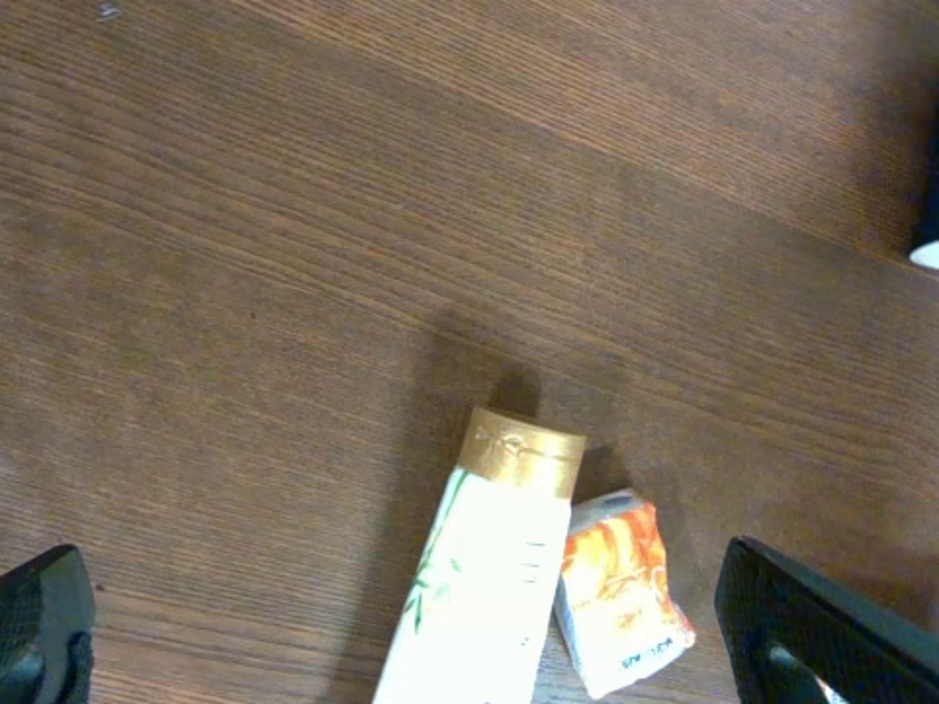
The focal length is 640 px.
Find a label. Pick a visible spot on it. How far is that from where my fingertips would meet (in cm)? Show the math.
Where the fingertips would meet: pixel (402, 578), depth ≈ 9.5 cm
Label: pixel (470, 636), depth ≈ 24.3 cm
Forward = object depth − fingertip depth = 24.3 − 9.5 = 14.8 cm
Right of the fingertips ≈ 2.4 cm
Down from the fingertips ≈ 7.5 cm
Distance = √(forward² + right² + down²) = √(14.8² + 2.4² + 7.5²) = 16.8 cm
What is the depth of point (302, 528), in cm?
27.4
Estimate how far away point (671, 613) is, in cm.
27.5
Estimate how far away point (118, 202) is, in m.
0.257
